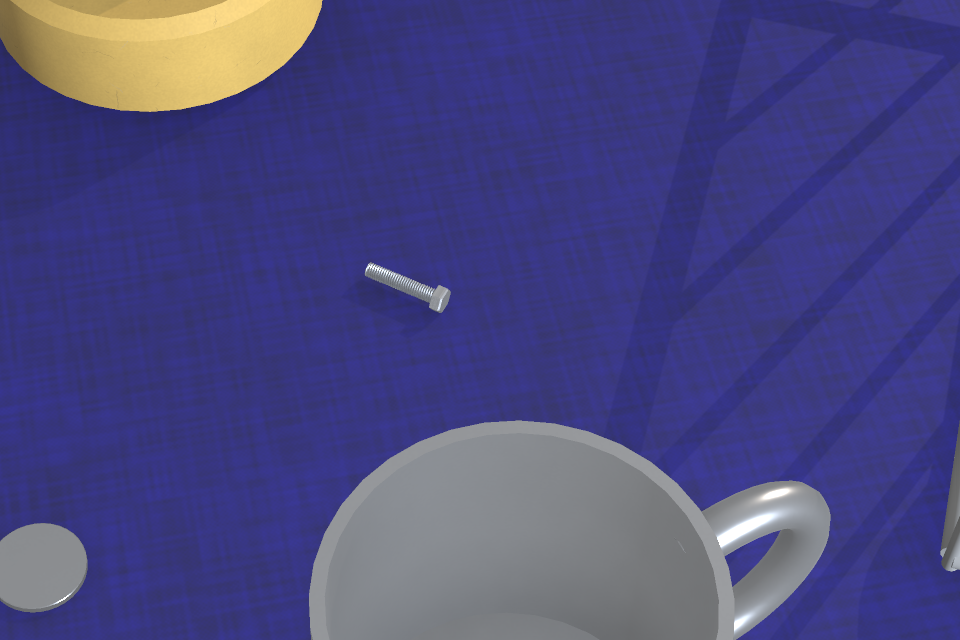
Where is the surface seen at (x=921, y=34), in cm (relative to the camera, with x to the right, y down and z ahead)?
(12.5, -8.1, 59.4)

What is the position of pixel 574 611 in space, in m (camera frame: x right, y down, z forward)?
(0.021, 0.065, 0.469)

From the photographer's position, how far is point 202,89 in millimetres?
562

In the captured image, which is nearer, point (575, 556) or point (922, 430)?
point (575, 556)

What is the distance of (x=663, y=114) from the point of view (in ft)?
1.882

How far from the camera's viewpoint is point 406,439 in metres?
0.509

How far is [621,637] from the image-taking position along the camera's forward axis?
465mm

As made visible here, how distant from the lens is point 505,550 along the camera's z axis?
45.4 cm

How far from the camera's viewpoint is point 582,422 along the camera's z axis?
513 mm

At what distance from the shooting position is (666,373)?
52.2cm

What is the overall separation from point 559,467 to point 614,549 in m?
0.027

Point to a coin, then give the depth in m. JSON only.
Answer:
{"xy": [41, 567], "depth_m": 0.483}

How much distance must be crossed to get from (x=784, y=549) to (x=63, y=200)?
0.219 m

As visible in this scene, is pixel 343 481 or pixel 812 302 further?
pixel 812 302

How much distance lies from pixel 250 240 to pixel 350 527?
6.08 inches

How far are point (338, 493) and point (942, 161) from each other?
19.2 cm

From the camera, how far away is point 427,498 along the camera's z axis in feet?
1.403

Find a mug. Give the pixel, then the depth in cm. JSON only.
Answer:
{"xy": [551, 545], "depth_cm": 45.0}
